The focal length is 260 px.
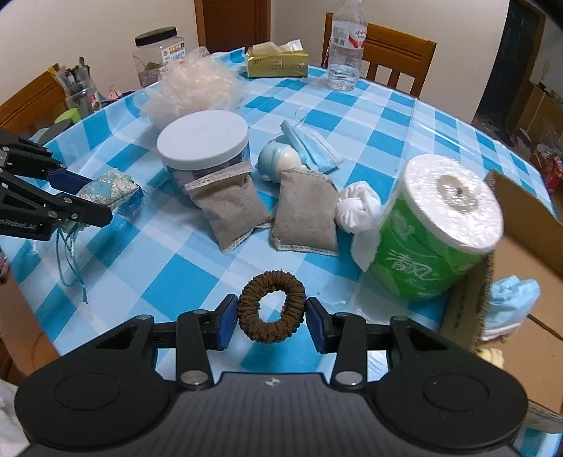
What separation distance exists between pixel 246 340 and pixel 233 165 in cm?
15.9

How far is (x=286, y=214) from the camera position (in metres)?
0.25

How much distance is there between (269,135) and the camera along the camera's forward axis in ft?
1.17

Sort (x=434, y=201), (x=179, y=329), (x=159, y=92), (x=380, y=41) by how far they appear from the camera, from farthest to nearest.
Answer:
(x=380, y=41) > (x=159, y=92) > (x=434, y=201) > (x=179, y=329)

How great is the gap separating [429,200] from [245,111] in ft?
1.12

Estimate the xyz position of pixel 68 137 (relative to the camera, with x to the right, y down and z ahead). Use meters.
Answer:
(-0.303, -0.154, 0.277)

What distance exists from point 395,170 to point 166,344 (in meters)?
0.34

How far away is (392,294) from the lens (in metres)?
0.22

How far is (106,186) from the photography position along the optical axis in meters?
0.18

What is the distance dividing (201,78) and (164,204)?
0.534 ft

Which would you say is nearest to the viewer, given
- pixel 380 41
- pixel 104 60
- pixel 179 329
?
pixel 179 329

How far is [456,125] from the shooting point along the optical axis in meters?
0.42

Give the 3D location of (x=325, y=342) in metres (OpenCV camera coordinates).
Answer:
(0.022, 0.042, 0.102)

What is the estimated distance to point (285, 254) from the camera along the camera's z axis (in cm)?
24.5

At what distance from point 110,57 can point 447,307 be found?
137.5 cm

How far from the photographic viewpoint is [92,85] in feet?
1.08

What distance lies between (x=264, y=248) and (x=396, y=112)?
0.39 m

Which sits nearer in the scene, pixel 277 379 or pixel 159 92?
pixel 277 379

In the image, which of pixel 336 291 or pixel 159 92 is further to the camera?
pixel 159 92

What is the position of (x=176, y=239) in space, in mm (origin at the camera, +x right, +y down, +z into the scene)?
(-97, -2, 253)

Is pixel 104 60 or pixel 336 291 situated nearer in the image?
pixel 336 291

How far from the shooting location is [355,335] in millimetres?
86

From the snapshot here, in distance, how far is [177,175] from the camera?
240mm
